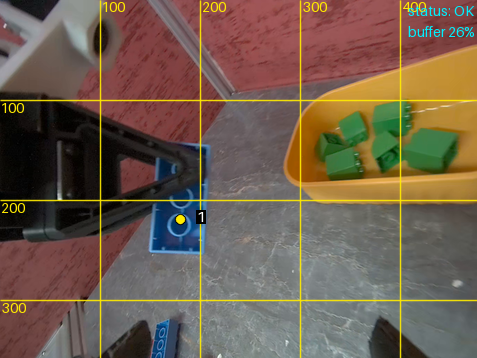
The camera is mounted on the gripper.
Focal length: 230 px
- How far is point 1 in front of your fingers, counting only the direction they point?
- Roughly 6.5 cm ahead of the tips.
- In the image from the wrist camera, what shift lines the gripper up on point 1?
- Slide 4.6 cm left and 1.2 cm up.
